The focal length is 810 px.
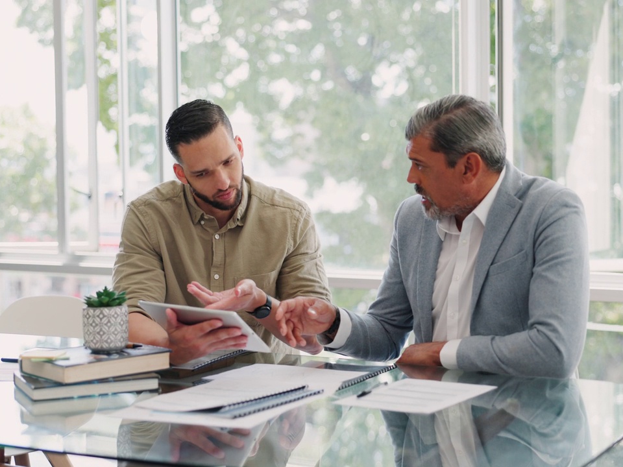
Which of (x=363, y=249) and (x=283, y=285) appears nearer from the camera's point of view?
(x=283, y=285)

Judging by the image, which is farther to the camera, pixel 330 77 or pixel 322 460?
pixel 330 77

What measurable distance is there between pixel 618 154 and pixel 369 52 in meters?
1.15

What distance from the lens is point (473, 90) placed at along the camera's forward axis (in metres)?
3.27

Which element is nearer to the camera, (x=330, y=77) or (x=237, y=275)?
(x=237, y=275)

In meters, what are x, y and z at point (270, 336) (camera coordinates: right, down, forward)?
(-0.12, 0.31, 2.42)

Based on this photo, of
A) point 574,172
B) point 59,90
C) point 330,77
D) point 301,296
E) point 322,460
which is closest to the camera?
point 322,460

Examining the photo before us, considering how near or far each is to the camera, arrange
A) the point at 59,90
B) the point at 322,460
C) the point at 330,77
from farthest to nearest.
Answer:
the point at 59,90 > the point at 330,77 > the point at 322,460

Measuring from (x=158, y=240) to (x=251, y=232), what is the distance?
0.28 metres

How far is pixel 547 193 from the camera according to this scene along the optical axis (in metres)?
1.98

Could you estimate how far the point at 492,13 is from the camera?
10.7ft

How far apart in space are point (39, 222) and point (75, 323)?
208cm

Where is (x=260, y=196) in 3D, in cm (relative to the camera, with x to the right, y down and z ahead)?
(-16, -11, 250)

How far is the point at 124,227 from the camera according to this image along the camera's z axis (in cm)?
247

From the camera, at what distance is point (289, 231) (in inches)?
95.9

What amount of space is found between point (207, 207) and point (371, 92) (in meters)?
1.41

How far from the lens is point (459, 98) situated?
2022mm

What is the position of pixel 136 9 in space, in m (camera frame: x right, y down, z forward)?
(-0.90, -1.15, 4.18)

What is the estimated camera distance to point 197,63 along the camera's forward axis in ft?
13.3

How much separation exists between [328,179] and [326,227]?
0.22 m

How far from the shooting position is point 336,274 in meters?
3.72

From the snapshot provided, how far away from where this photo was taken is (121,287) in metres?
2.31

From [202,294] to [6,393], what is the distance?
493 mm
